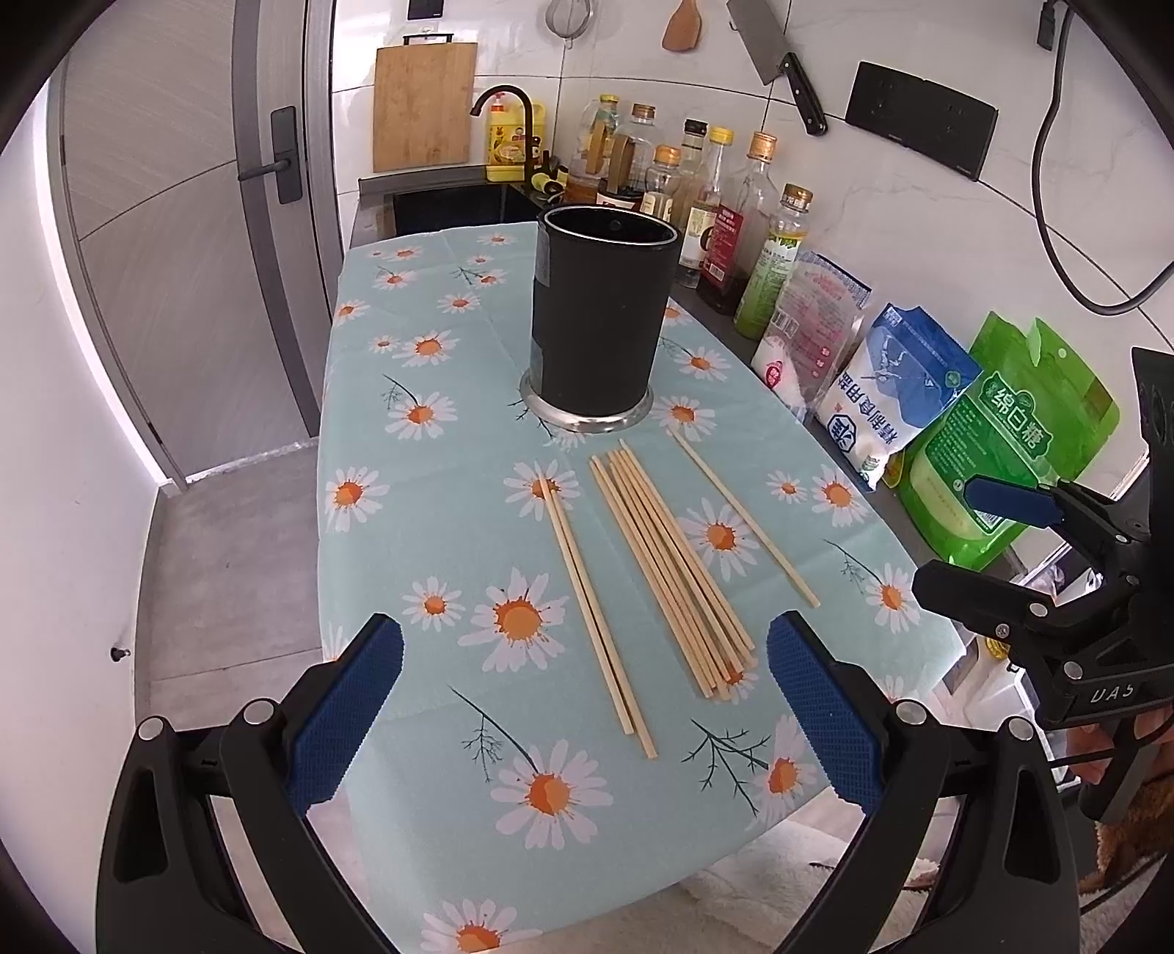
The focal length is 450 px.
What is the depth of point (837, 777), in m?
0.07
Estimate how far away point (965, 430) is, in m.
0.30
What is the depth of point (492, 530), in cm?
30.1
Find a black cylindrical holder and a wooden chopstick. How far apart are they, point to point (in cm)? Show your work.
Black cylindrical holder: pixel (605, 266), depth ≈ 27.2 cm
Wooden chopstick: pixel (629, 531), depth ≈ 31.3 cm
Gap in the image plane ≈ 17.6 cm
Depth gap = 31.3 - 27.2 = 4.1 cm
Total distance = sqrt(gap in the image plane^2 + depth gap^2) = sqrt(17.6^2 + 4.1^2) = 18.1 cm
